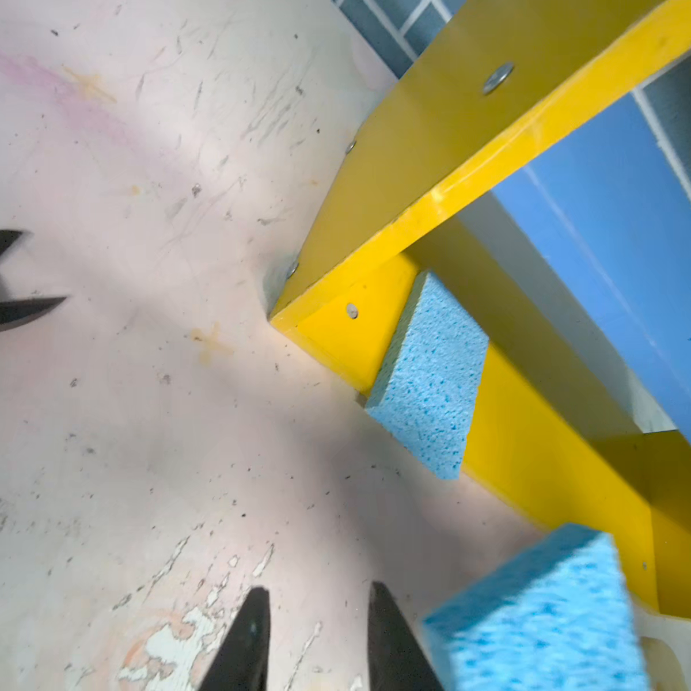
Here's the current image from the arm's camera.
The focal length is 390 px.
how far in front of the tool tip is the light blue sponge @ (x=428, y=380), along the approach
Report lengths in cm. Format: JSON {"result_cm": 16.5}
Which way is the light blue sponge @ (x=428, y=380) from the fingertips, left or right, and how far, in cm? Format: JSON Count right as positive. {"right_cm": 7.7}
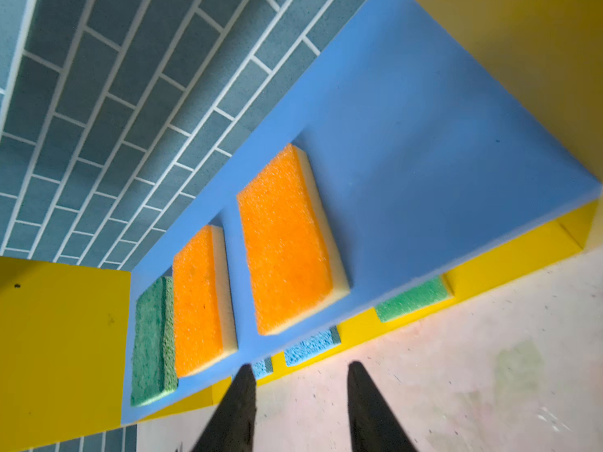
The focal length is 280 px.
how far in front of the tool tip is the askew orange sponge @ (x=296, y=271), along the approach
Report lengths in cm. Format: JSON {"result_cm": 8.5}
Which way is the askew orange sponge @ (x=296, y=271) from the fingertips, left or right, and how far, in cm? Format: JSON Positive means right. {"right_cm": 0.2}
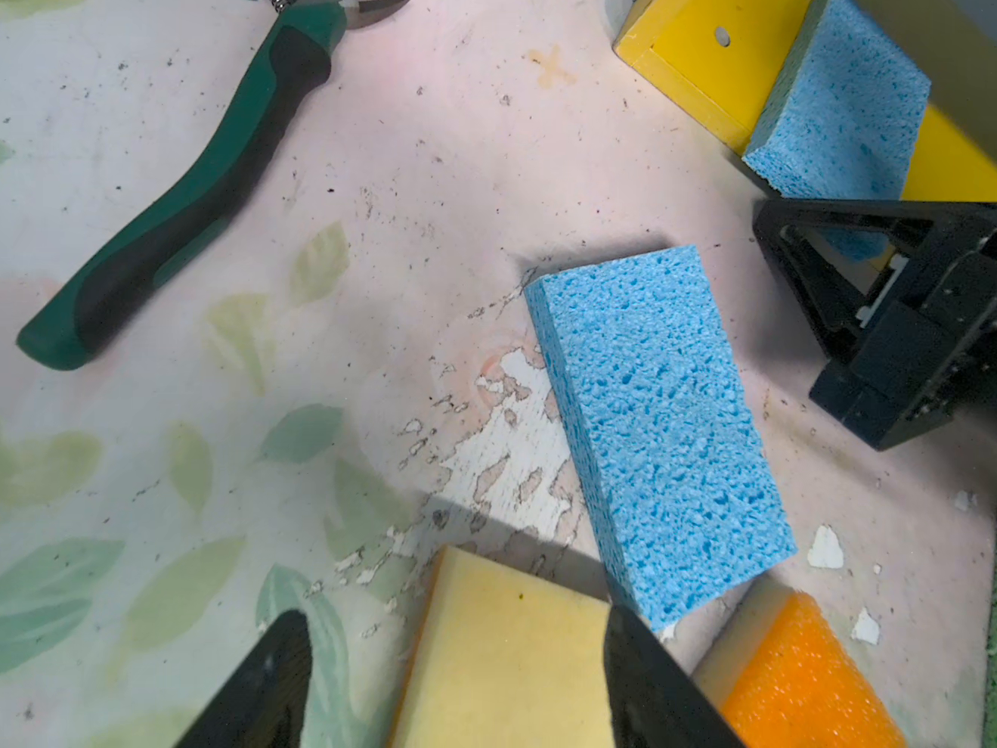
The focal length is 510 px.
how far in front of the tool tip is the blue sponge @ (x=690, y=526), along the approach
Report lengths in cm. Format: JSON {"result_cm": 7.4}
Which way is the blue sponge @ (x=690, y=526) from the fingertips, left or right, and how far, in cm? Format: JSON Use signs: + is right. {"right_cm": 8.9}
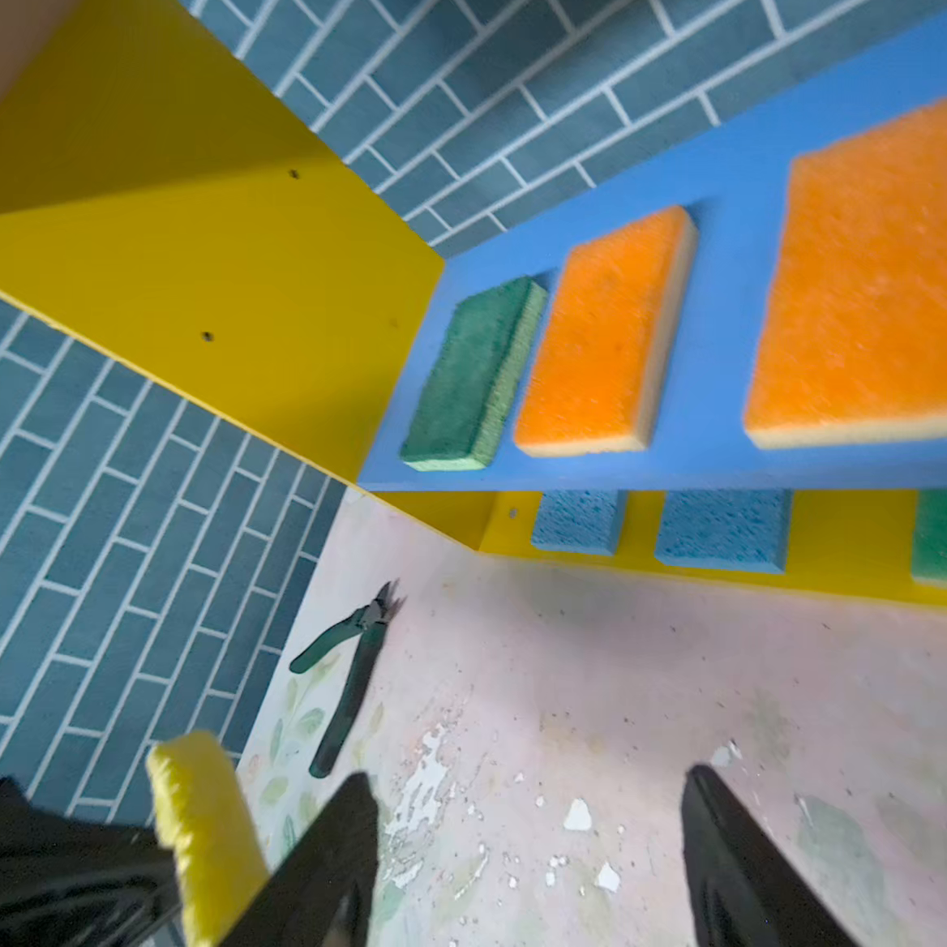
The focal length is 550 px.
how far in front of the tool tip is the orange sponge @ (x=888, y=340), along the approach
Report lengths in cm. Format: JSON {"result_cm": 10.6}
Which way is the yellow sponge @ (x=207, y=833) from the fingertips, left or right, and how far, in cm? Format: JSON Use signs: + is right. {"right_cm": -7.3}
